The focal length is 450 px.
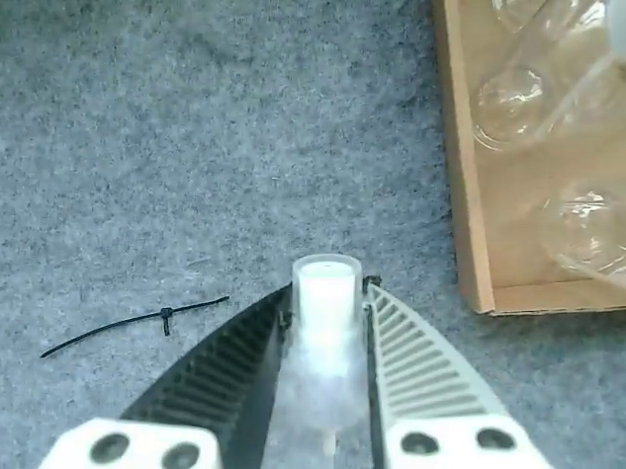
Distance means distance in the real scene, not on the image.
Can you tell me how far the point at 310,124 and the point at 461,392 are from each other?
0.500 ft

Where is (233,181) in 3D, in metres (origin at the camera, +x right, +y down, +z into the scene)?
(-0.039, -0.026, 0.219)

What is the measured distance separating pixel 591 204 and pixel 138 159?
0.213 m

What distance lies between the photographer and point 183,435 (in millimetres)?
75

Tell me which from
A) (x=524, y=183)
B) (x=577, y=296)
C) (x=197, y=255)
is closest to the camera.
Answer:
(x=577, y=296)

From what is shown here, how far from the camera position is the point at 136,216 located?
0.746 feet

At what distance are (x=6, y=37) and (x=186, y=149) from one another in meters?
0.113

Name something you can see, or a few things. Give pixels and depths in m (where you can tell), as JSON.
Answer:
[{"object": "black cable tie", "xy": [133, 319]}, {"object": "cardboard box", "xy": [458, 177], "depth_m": 0.175}]

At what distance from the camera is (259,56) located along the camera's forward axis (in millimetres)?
213

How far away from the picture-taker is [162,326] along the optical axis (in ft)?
0.756

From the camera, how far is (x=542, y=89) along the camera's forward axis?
196 mm

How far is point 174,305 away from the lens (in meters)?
0.229

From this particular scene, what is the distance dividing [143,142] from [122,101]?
0.023m

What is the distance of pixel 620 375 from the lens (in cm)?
20.3

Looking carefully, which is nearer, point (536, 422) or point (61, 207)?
point (536, 422)

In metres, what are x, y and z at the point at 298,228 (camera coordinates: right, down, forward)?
(-0.007, -0.003, 0.217)

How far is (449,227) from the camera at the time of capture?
8.16 inches

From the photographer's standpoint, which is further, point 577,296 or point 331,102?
point 331,102
